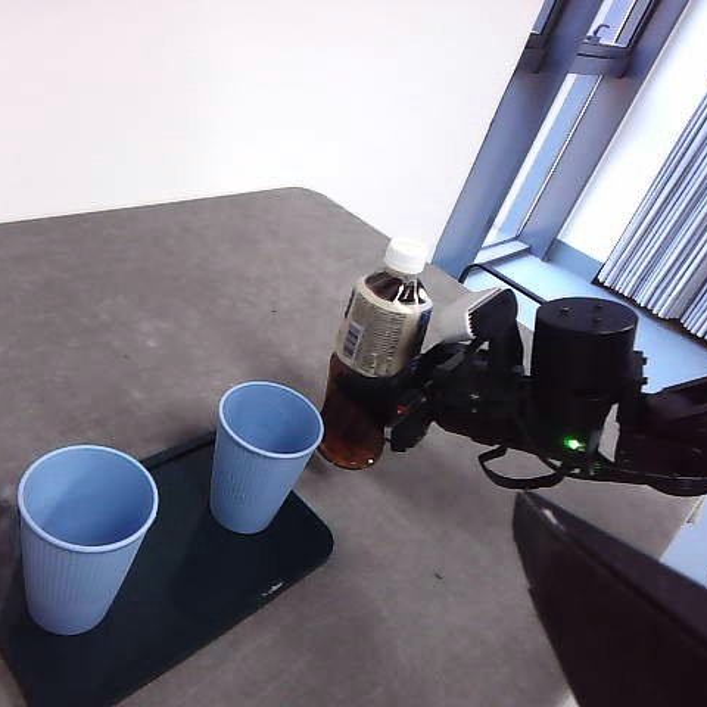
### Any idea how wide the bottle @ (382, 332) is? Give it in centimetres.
6.6

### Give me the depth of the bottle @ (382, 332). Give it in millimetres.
522

